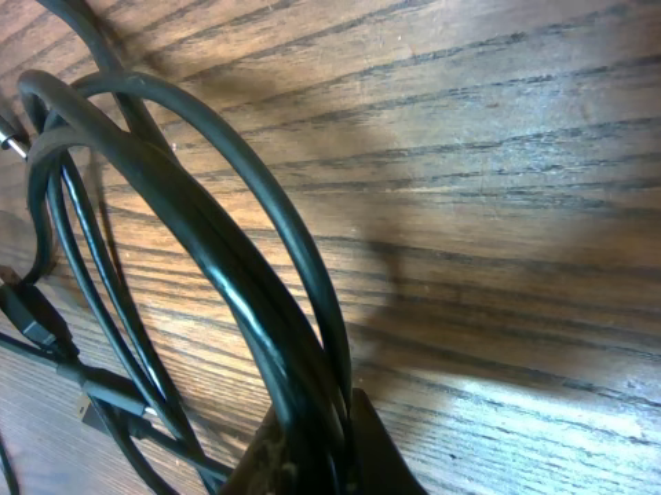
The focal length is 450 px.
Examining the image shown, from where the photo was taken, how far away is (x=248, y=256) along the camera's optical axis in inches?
2.68

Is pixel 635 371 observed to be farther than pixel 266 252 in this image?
No

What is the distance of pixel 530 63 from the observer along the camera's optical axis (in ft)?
0.226

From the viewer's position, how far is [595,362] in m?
0.080

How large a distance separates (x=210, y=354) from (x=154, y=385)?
3.2 centimetres

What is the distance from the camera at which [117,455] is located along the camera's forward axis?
203 millimetres

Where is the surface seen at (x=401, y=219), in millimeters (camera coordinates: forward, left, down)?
(90, -14, -6)

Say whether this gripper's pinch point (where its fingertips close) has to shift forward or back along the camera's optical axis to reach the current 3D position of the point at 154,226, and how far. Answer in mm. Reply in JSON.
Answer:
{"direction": "forward", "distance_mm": 37}

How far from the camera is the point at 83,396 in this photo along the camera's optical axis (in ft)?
0.665

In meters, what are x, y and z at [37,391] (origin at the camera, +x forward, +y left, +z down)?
(0.230, 0.150, 0.074)

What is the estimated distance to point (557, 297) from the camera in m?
0.079

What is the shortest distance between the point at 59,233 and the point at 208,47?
0.084 meters

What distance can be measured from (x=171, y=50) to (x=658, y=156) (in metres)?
0.101

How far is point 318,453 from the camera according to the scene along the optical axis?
0.218 feet

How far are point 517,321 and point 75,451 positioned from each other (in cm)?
23.9

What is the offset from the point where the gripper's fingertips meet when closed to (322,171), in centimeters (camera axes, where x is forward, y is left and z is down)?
(0.1, 0.3, -5.1)

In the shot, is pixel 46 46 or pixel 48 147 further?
pixel 46 46

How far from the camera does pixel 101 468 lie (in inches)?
8.63

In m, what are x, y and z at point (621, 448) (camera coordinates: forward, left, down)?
(0.083, -0.055, 0.038)

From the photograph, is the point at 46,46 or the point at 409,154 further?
the point at 46,46

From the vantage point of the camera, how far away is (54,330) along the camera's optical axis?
0.171 meters

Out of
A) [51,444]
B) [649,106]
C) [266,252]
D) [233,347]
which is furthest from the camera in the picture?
[51,444]

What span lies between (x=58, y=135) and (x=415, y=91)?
73mm

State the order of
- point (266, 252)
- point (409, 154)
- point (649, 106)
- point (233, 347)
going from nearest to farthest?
point (649, 106), point (409, 154), point (266, 252), point (233, 347)

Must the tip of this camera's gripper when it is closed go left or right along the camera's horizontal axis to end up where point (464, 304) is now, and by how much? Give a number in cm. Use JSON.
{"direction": "right", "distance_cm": 2.6}

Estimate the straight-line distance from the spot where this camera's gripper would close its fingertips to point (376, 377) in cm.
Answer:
1.7
